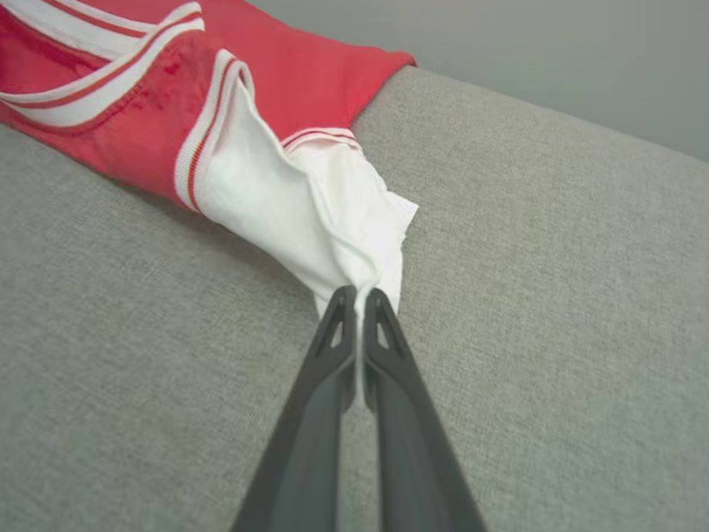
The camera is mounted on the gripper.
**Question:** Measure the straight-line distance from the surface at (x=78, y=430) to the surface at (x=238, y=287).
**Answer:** About 8.0 cm

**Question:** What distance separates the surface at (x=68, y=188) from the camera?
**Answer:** About 19.2 cm

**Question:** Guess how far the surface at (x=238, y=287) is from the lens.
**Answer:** About 17.3 cm

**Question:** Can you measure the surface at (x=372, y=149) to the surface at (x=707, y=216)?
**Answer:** About 21.8 cm

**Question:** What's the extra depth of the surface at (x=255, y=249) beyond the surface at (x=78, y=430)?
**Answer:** About 4.6 cm

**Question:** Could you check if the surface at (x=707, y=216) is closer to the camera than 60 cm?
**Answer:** Yes

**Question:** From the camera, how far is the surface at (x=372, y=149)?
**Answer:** About 23.3 cm

